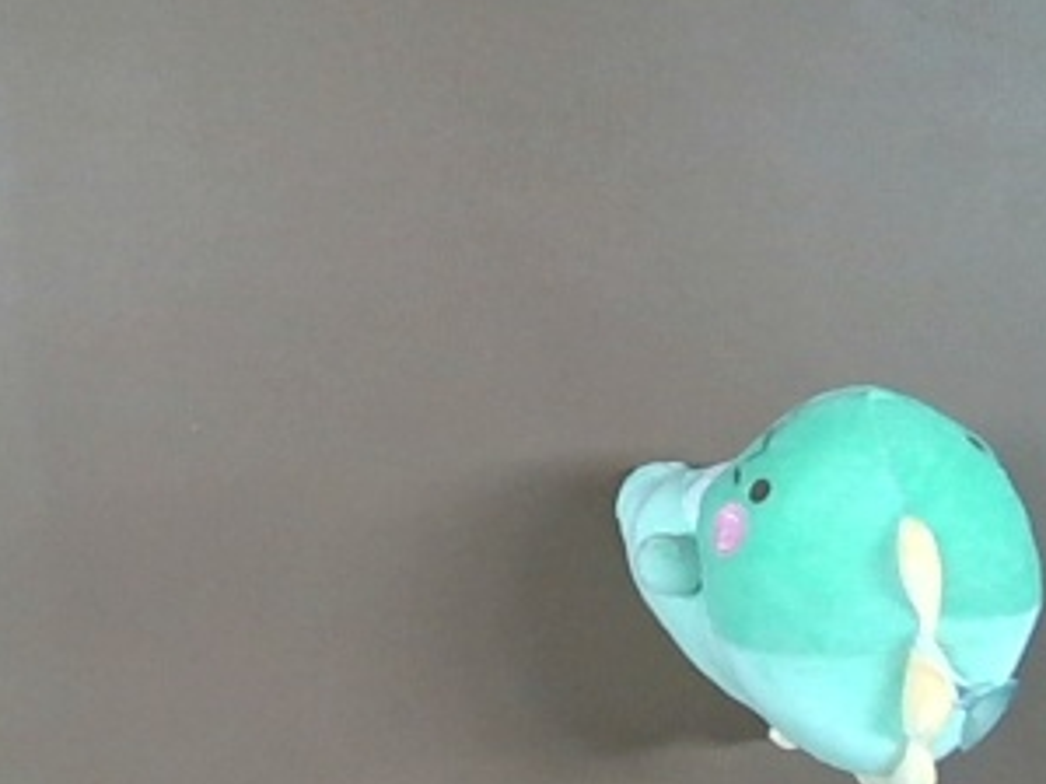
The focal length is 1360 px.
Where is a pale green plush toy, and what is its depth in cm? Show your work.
Position in the image: (844, 575)
Opposite edges: (745, 457), (1000, 712)
Size in the image = sqrt((1000 - 745)**2 + (712 - 457)**2) = 361 px
True size ~ 10.9 cm
Distance = focal length * true size / size in the image = 1360 * 10.9 / 361 = 41.1 cm
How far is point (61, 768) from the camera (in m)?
0.61
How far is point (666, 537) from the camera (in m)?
0.50
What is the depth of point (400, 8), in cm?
56.8
